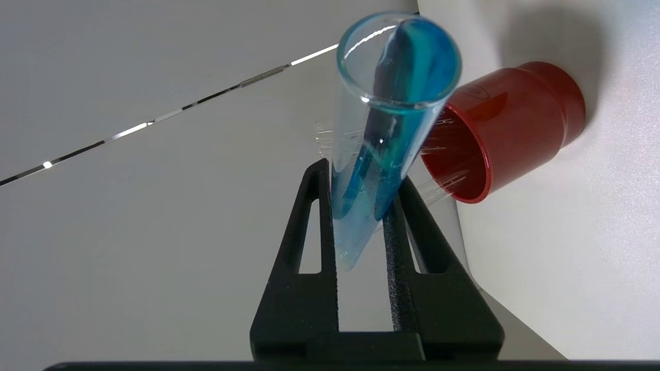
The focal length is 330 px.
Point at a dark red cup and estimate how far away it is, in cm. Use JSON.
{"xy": [508, 129], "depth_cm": 20.8}
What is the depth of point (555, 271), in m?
0.333
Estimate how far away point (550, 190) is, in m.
0.293
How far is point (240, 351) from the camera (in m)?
0.420
